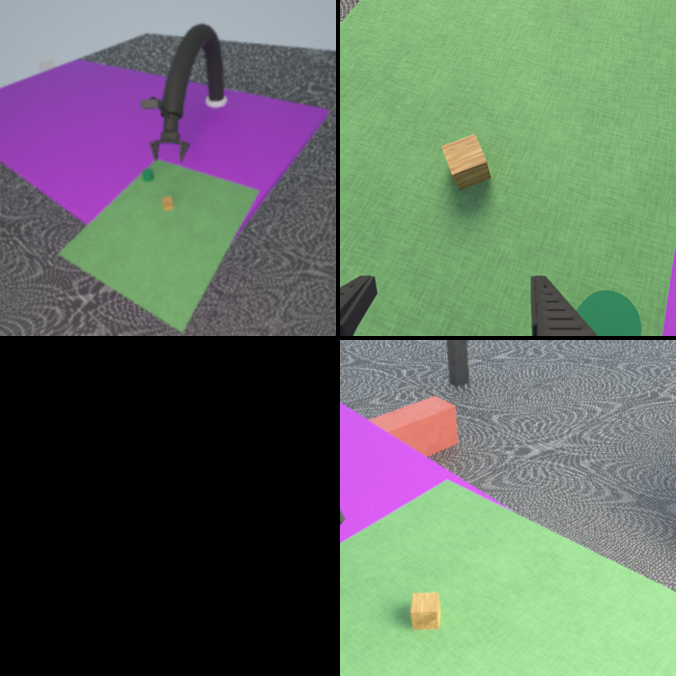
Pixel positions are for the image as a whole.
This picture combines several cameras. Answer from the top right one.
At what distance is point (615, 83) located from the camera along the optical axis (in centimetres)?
29.8

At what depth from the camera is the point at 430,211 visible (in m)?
0.253

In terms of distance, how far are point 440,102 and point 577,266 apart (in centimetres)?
18.0

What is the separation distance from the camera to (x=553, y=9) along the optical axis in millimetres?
350

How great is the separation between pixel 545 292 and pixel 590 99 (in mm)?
202

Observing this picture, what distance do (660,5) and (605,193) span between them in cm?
22.6

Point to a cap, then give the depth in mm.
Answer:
(610,314), 186 mm

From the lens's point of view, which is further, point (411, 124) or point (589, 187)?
point (411, 124)

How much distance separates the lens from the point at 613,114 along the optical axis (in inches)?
11.10

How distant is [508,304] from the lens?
0.716 ft

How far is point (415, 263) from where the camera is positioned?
9.29 inches

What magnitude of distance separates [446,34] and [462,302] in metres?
0.254

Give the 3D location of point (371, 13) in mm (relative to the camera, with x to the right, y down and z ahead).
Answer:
(-144, -163, 365)

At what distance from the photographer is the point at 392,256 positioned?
0.239m

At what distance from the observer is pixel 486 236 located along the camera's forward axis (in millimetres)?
241

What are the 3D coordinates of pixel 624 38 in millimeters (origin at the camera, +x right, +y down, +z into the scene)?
(113, -126, 323)

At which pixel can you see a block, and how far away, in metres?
[467,161], 0.241 metres
